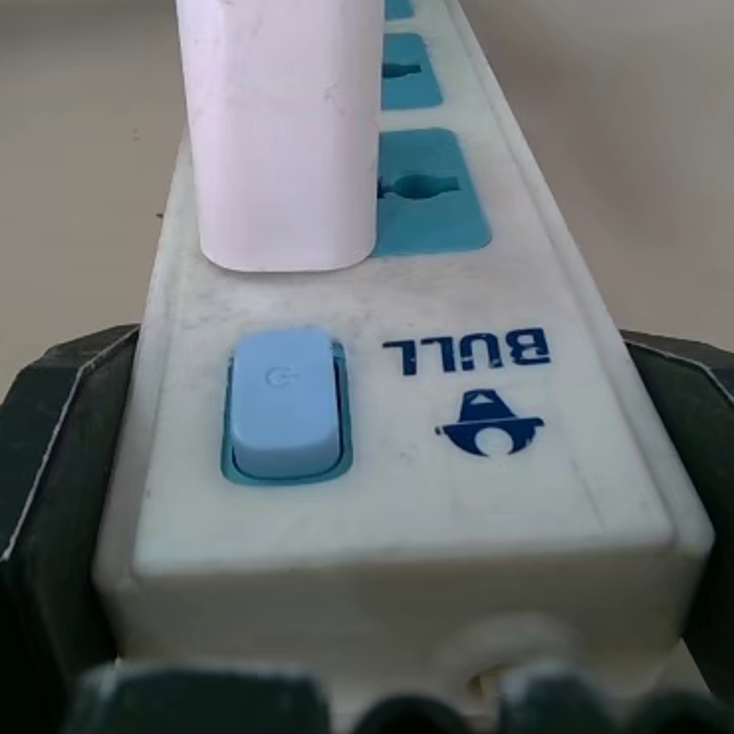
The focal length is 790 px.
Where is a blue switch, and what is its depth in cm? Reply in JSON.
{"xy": [282, 401], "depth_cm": 7.7}
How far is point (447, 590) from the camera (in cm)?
7.0
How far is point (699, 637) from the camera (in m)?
0.07
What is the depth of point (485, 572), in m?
0.07
